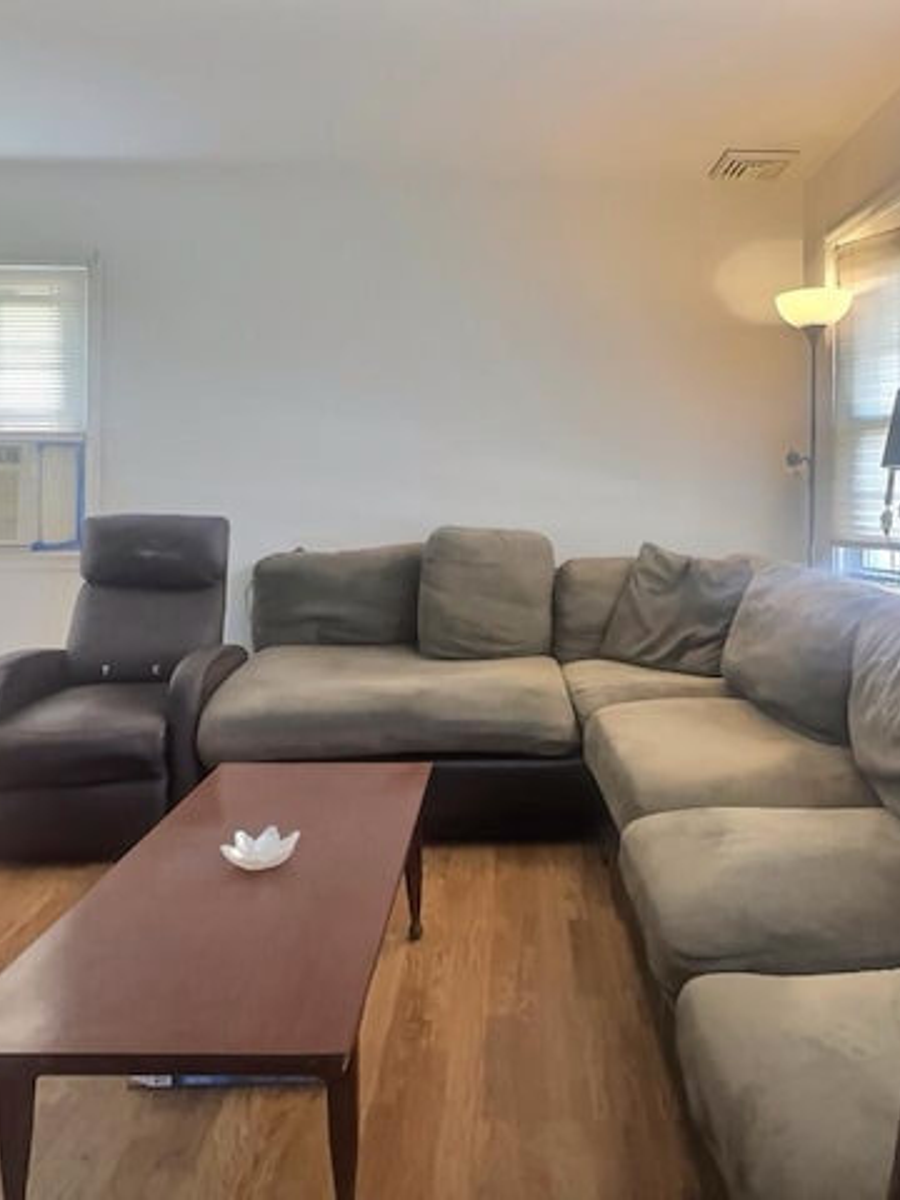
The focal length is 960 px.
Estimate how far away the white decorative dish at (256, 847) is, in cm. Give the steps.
Endpoints: (220, 851), (300, 839)
Real size ≈ 14.6 cm
Size in the image = √((300 - 220)² + (851 - 839)²) = 81 px
Distance from the camera = focal length × real size / size in the image = 960 × 14.6 / 81 = 173.0 cm
